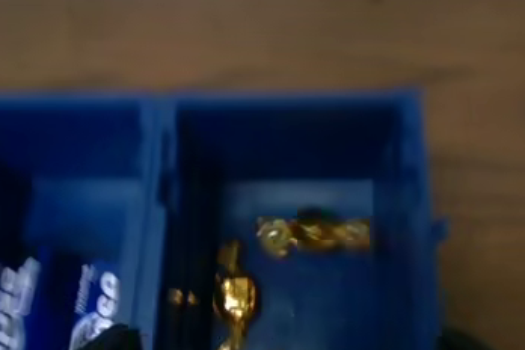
The blue tray seen at (x=118, y=180) — left of the gripper or not?
Yes
The gold candy seen at (x=234, y=293) — how far ahead of the fingertips along the approach axis (centimetres)? Number only.
9
Can you tell how far the blue tray seen at (x=118, y=180) is from the camera (centimetres)? Number only.
25
